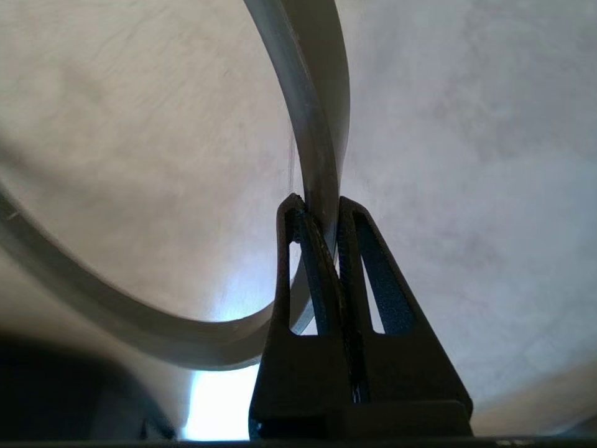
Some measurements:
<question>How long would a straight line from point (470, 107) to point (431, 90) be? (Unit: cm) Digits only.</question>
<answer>2.9</answer>
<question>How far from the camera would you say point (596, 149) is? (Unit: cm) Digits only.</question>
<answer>26.4</answer>
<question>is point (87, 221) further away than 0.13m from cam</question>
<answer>Yes</answer>
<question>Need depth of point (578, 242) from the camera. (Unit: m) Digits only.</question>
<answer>0.348</answer>
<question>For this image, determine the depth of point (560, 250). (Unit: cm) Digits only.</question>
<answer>35.5</answer>
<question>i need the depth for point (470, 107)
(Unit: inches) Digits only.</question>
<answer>9.3</answer>
